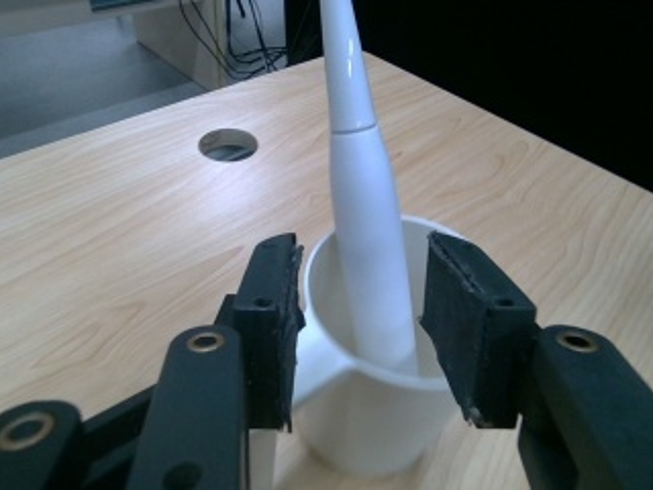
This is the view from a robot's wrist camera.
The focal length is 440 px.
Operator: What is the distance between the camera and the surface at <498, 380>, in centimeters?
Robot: 7.8 centimeters
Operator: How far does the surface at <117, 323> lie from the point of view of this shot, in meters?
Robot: 0.243 meters
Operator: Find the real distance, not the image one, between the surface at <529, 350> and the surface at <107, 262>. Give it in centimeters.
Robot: 26.1 centimeters
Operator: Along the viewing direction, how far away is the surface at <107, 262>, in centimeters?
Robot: 27.2 centimeters
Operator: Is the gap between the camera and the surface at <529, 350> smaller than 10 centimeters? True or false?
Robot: true
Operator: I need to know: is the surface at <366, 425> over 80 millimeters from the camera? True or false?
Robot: true
